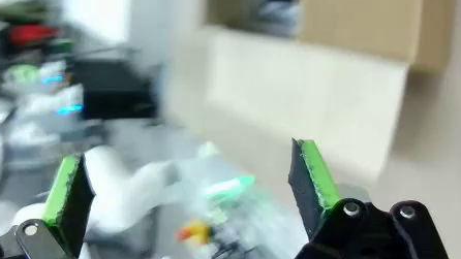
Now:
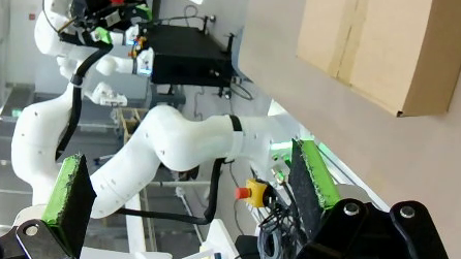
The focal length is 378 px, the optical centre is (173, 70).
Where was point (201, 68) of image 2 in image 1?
[127, 102]
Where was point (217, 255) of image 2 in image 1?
out of view
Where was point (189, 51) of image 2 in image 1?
[113, 84]
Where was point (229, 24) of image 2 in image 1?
[152, 53]
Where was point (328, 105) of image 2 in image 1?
[260, 153]
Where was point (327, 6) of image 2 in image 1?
[255, 63]
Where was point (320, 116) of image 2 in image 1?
[254, 163]
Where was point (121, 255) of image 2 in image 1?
out of view
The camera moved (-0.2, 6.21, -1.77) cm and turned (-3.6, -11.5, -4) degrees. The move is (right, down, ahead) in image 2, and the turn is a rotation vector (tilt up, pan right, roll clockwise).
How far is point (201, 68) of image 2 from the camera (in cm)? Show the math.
Match in image 1: (127, 102)
Lens distortion: small
Corrected for the turn = (127, 102) rotated by (3.6, 11.5, 4) degrees = (202, 77)
Shift in y = 77 - 68 = 9 px, too small to triangulate
Depth by eye: about 278.6 cm
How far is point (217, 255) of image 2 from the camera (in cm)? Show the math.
Match in image 1: out of view, so can't triangulate
Depth by eye: about 108.2 cm
